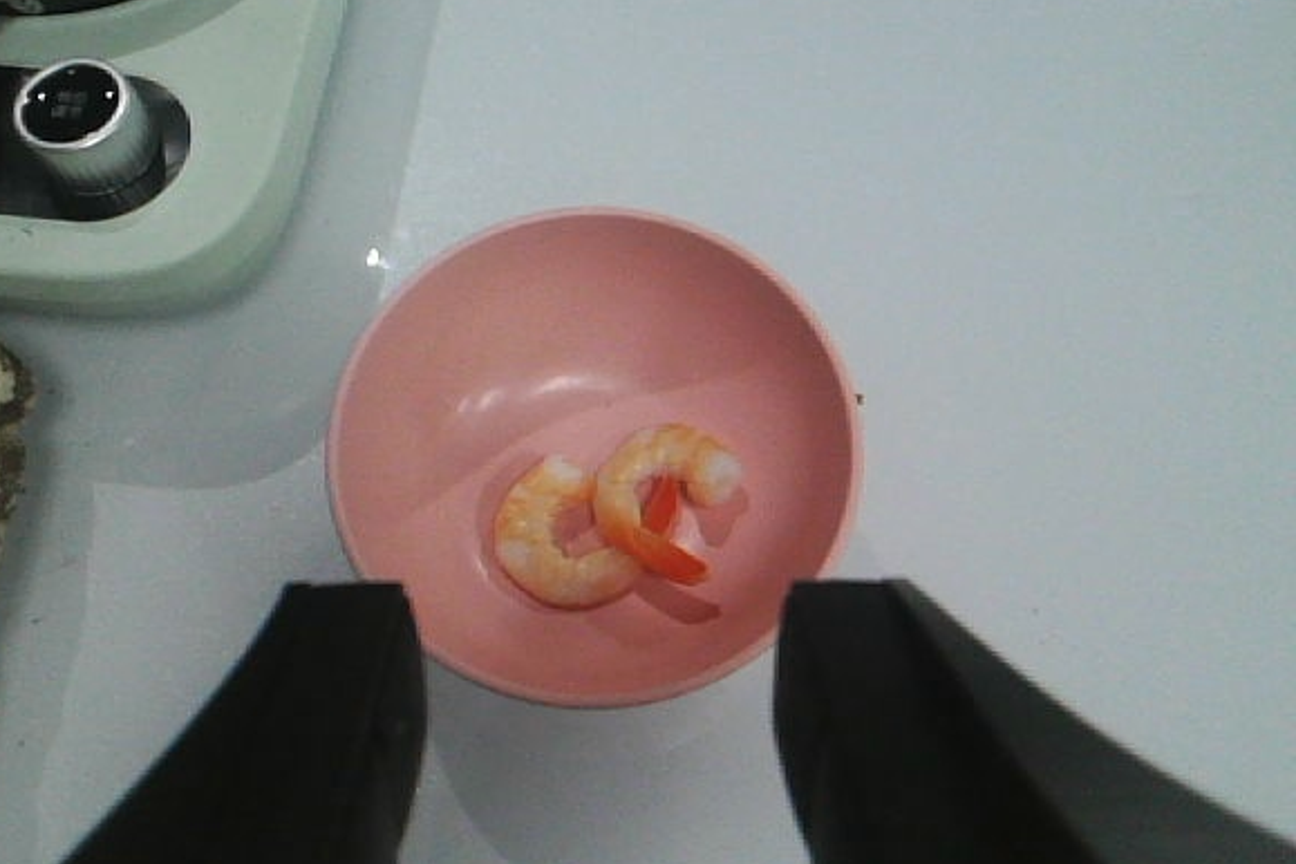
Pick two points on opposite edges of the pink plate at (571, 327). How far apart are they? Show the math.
Physical size ≈ 13.4 cm
Edge pixels: (439, 656), (745, 253)
Size in the image = sqrt((745 - 439)^2 + (656 - 253)^2) = 506 px
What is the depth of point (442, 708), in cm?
31.2
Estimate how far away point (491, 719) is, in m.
0.310
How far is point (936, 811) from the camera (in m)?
0.079
